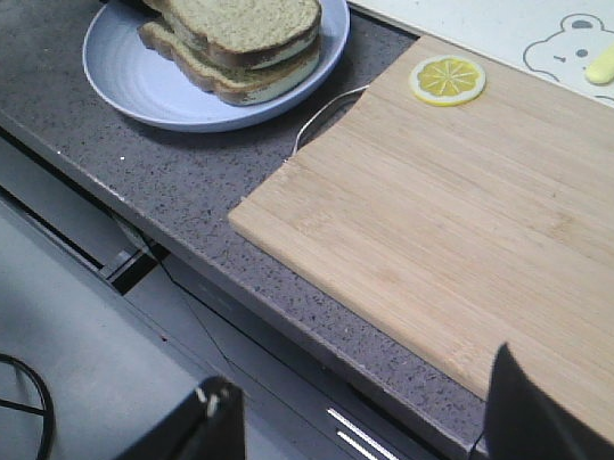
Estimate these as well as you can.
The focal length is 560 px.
For the fingers to line up with the bread @ (237,85), the hand should shift 9.5 centimeters left.
The camera depth at the bread @ (237,85) is 45.0 centimeters.
